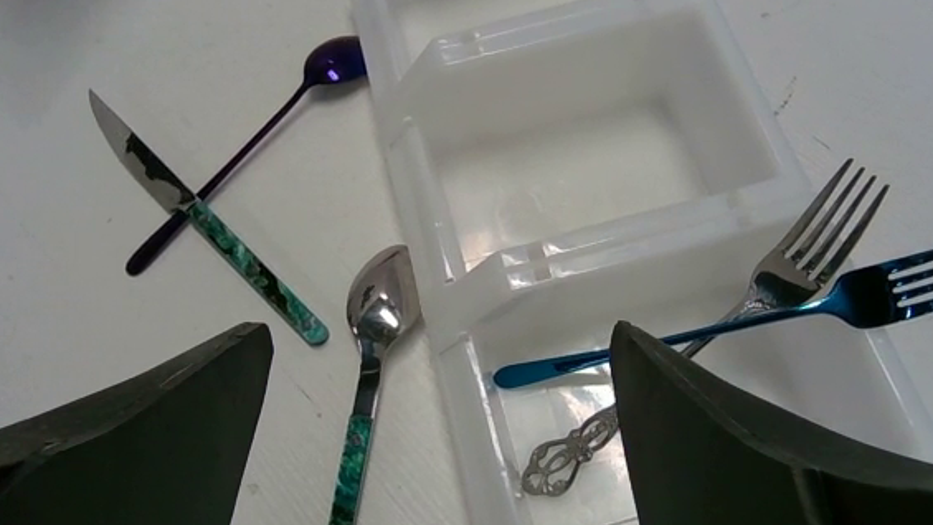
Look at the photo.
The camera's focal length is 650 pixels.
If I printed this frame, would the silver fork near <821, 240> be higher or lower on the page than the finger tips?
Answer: In the frame, the silver fork near <821, 240> appears higher than the finger tips.
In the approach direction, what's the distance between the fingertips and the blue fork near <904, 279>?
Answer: 7.1 centimetres.
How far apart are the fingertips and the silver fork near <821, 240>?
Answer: 19.2 centimetres away.
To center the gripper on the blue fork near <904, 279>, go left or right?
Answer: I'd say right.
